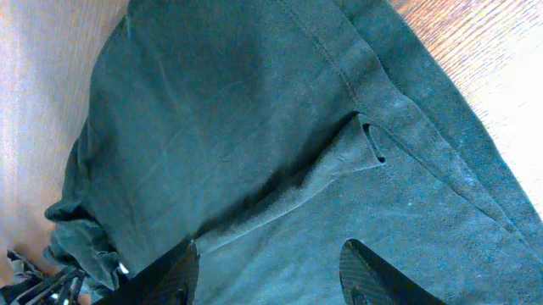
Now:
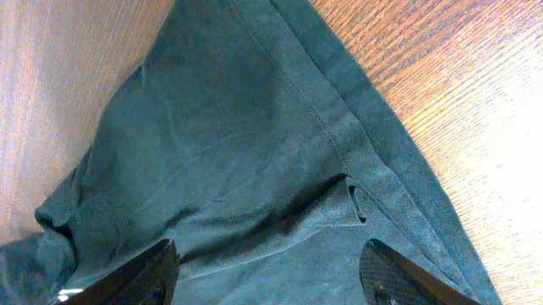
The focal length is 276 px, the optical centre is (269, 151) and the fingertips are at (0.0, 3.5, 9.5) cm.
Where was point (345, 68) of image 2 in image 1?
out of view
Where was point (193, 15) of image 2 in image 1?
out of view
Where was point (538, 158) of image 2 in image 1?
out of view
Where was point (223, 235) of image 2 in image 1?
[235, 198]
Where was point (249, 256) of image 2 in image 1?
[264, 217]
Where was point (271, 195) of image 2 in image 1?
[278, 148]
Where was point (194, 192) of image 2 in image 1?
[198, 154]
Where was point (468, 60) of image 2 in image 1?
out of view
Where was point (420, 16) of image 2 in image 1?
out of view
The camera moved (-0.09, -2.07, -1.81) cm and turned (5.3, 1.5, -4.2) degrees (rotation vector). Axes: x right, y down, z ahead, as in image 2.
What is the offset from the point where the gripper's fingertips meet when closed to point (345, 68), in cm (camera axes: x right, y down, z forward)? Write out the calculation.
Same point in image 1: out of view, so can't triangulate
Depth: about 17.5 cm
Right of the camera = (x - centre x) * depth / focal length = (345 - 269) * 17.5 / 276 = 4.8 cm
Down from the camera = (y - centre y) * depth / focal length = (68 - 151) * 17.5 / 276 = -5.3 cm
Offset = (right, down, depth) - fingertips = (4.8, -5.3, 17.5) - (0.0, 3.5, 9.5) = (4.8, -8.8, 8.0) cm
Between the fingers? no
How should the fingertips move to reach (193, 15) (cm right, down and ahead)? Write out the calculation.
Same point in image 1: out of view, so can't triangulate
Depth: about 20.9 cm
Right of the camera = (x - centre x) * depth / focal length = (193 - 269) * 20.9 / 276 = -5.8 cm
Down from the camera = (y - centre y) * depth / focal length = (15 - 151) * 20.9 / 276 = -10.3 cm
Offset = (right, down, depth) - fingertips = (-5.8, -10.3, 20.9) - (0.0, 3.5, 9.5) = (-5.8, -13.8, 11.4) cm
Between the fingers? no
